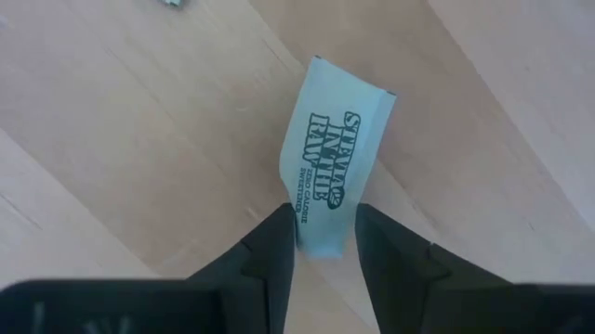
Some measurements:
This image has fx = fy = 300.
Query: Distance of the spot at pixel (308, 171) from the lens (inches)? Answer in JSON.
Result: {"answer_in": 3.7}
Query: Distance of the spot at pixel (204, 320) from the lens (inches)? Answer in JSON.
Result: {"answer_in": 1.4}
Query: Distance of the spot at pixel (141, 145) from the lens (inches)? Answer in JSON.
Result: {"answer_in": 4.2}
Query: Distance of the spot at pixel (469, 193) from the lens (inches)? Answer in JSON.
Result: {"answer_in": 4.5}
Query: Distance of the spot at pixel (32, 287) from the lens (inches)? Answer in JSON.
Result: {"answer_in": 1.3}
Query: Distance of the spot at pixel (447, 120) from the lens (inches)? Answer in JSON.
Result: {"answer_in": 4.4}
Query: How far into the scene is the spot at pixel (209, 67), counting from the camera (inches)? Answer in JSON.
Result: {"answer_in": 4.1}
